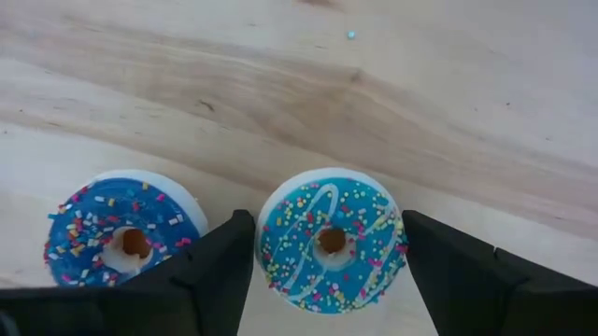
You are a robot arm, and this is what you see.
* **the blue mini donut @ <331, 197> distance from viewpoint (metres):** 0.084
* **the blue mini donut @ <331, 197> width estimate (metres):** 0.042
